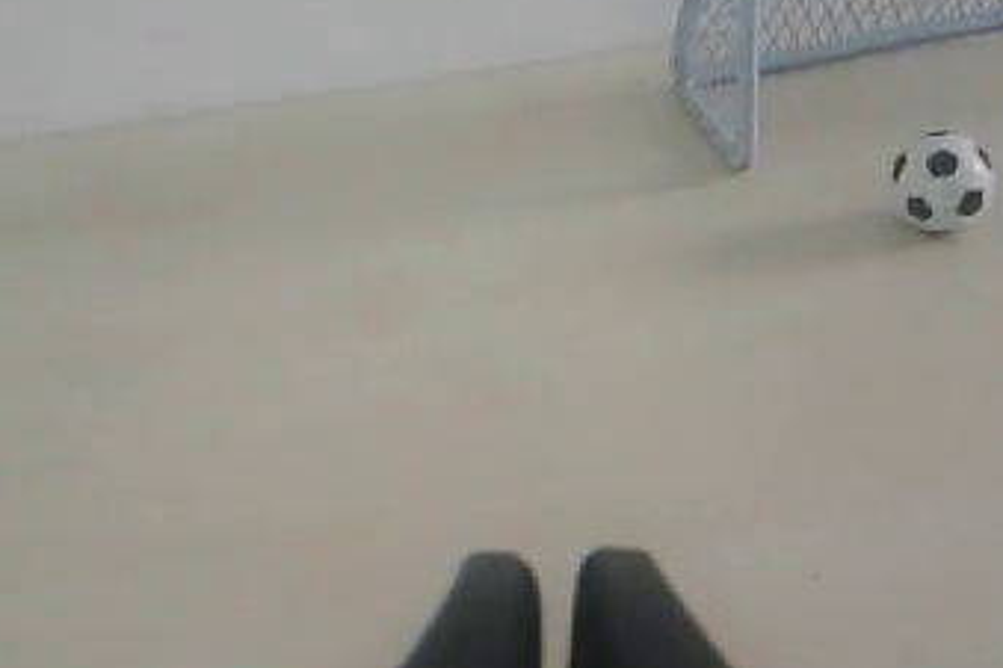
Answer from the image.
1. Would you mind estimating how wide the ball is?
1) 2.2 inches 2) 1.4 inches 3) 3.6 inches 4) 5.9 inches
2)
